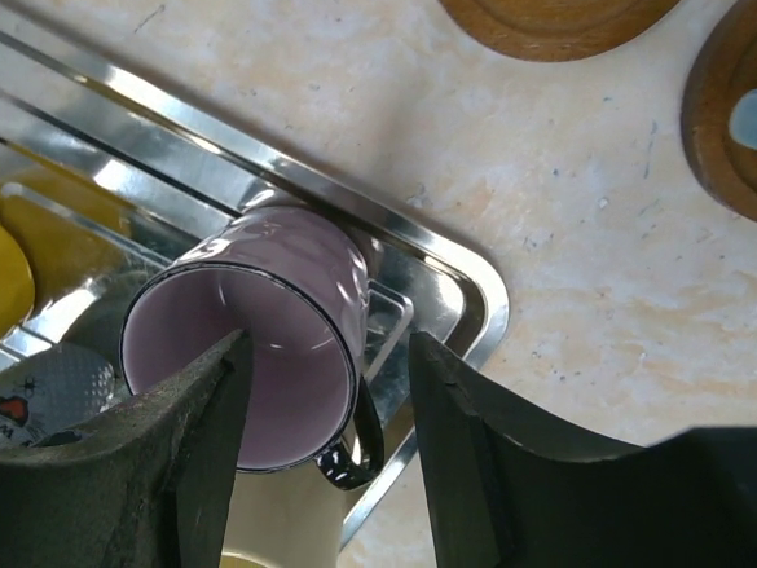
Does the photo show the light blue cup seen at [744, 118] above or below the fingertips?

above

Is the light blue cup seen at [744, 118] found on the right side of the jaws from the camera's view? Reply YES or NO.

YES

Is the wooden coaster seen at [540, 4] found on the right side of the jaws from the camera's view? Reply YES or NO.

YES

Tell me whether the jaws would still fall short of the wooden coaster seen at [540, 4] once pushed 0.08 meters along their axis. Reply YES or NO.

YES

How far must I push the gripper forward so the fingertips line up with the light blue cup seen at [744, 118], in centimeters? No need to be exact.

4

